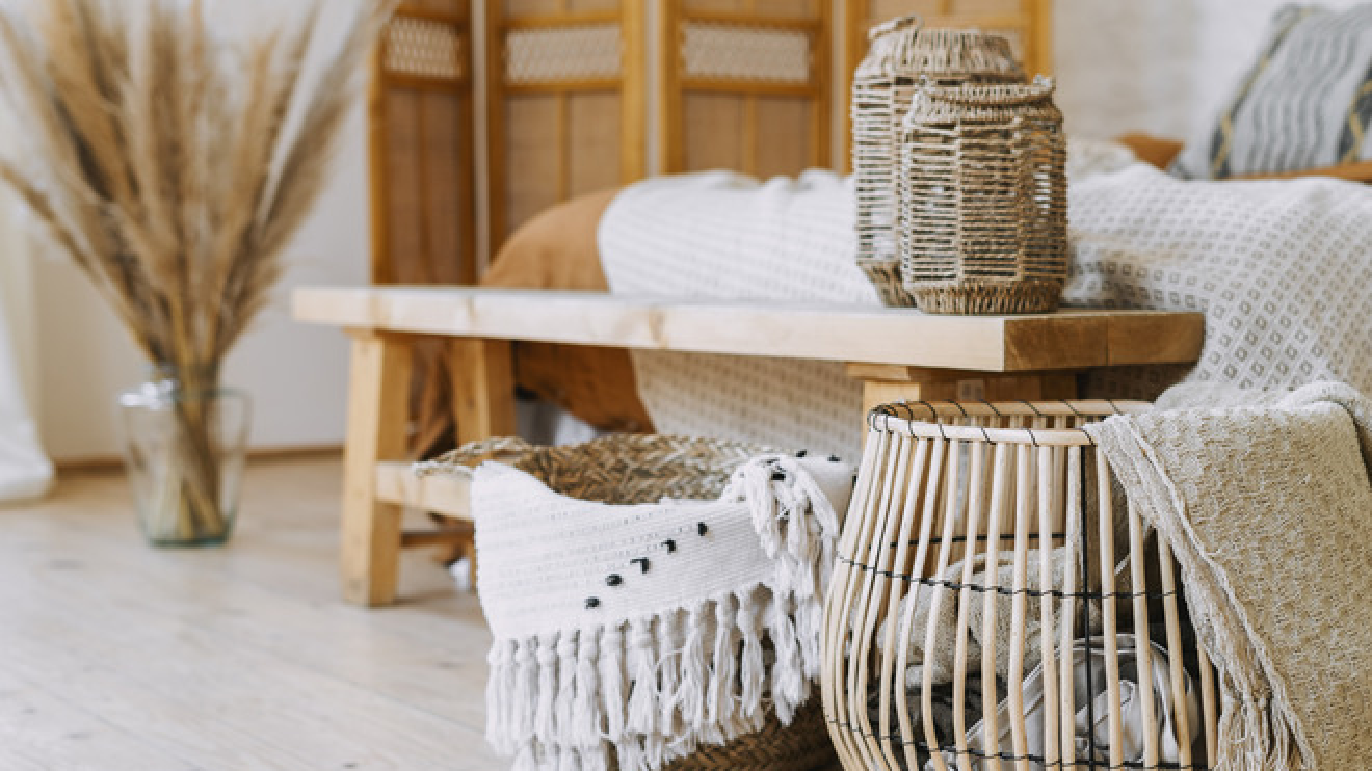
Estimate how far from the lens the fringed white throw @ 1231,264 is. In meters, please. Return JSON.
Answer: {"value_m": 2.90}
Which has the larger depth value, the beige knitted throw @ 1316,603 or the wicker lantern with handle @ 886,115? Return JSON.
Answer: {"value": "wicker lantern with handle"}
The surface at 556,528 or the basket with blanket @ 1148,641: which one is nearer the camera? Return JSON.
Answer: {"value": "basket with blanket @ 1148,641"}
How far into the scene is the surface at 1154,329, counting from the camera? In meters, please. Return JSON.
Answer: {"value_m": 2.84}
Find the distance between the surface at 867,609 and the camera. In meters, please. Return JSON.
Answer: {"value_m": 2.50}
